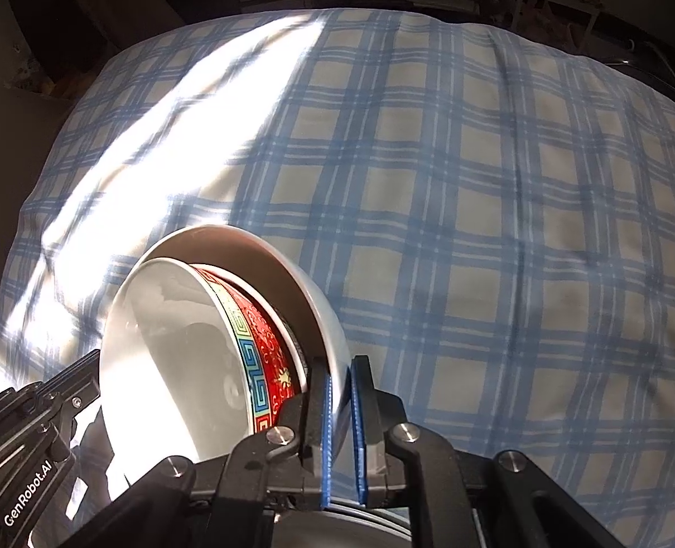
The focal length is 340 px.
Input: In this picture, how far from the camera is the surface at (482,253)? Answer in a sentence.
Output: Measured from the camera, the surface at (482,253) is 182 millimetres away.
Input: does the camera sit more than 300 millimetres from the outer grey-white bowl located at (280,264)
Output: No.
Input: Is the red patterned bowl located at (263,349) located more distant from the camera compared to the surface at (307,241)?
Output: No.
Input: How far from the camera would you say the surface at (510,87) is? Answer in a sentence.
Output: The range from the camera to the surface at (510,87) is 210 millimetres.
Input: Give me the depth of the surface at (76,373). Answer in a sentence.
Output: In this image, the depth of the surface at (76,373) is roughly 131 millimetres.
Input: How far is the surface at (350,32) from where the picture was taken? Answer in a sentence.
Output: From the viewpoint of this photo, the surface at (350,32) is 246 millimetres away.
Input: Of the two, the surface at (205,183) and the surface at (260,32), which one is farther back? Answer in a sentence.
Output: When the surface at (205,183) and the surface at (260,32) are compared by camera distance, the farther is the surface at (260,32).
